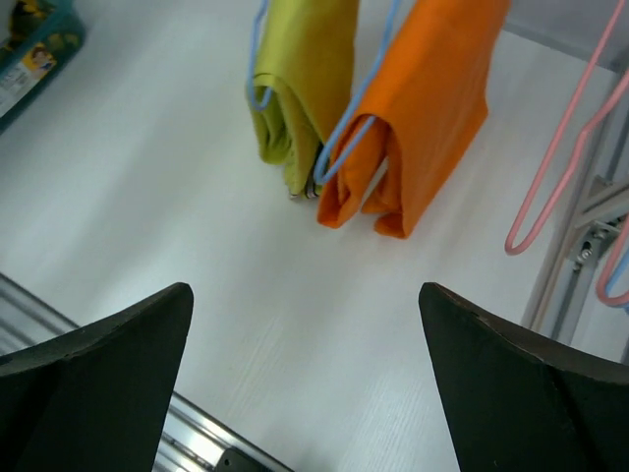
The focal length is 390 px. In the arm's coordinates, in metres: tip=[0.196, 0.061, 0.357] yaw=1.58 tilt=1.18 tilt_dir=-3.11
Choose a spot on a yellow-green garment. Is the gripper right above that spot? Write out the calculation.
Yellow-green garment: pixel (305, 63)
Going straight down, the gripper lands at: (321, 341)
Error right in the image ≈ -0.009 m
Error up in the image ≈ 0.198 m
Image right, in the arm's axes = (cos(yaw), sin(yaw)) = (cos(1.58), sin(1.58)) = (-0.009, 1.000)
Image up, in the arm's axes = (-sin(yaw), cos(yaw)) = (-1.000, -0.009)
Move = error right × image right + error up × image up = -0.009 × (-0.009, 1.000) + 0.198 × (-1.000, -0.009) = (-0.198, -0.011) m
New position = tip + move = (0.196, 0.061) + (-0.198, -0.011) = (-0.002, 0.050) m
Distance to move = √((-0.198)² + (-0.011)²) = 0.198 m
Lined up (within 0.02 m)? 0.198 ≥ 0.02, so no
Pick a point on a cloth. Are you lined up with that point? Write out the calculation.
Cloth: pixel (425, 95)
Going straight down, the gripper lands at: (321, 341)
Error right in the image ≈ 0.076 m
Error up in the image ≈ 0.151 m
Image right, in the arm's axes = (cos(yaw), sin(yaw)) = (cos(1.58), sin(1.58)) = (-0.009, 1.000)
Image up, in the arm's axes = (-sin(yaw), cos(yaw)) = (-1.000, -0.009)
Move = error right × image right + error up × image up = 0.076 × (-0.009, 1.000) + 0.151 × (-1.000, -0.009) = (-0.152, 0.075) m
New position = tip + move = (0.196, 0.061) + (-0.152, 0.075) = (0.044, 0.136) m
Distance to move = √((-0.152)² + 0.075²) = 0.169 m
Lined up (within 0.02 m)? 0.169 ≥ 0.02, so no
